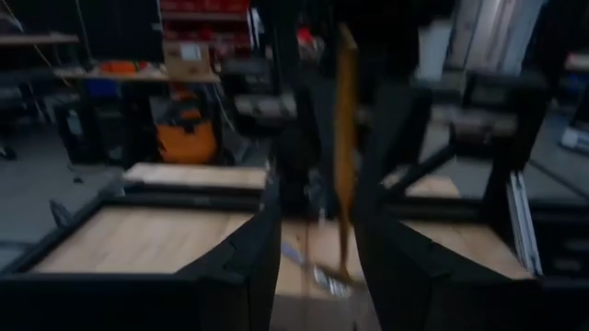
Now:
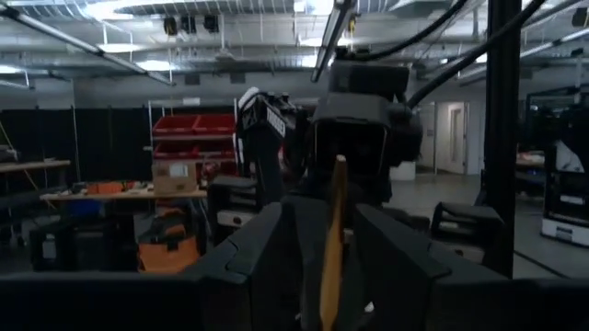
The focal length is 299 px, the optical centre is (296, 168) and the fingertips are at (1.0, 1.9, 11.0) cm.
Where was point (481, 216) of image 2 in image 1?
[523, 85]
